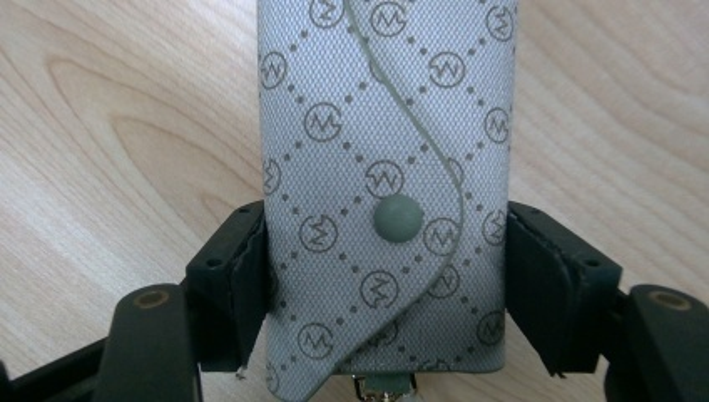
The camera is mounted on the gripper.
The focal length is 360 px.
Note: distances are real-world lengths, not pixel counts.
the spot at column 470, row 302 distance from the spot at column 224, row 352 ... 49 mm
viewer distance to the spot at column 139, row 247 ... 121 mm
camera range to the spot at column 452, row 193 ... 70 mm
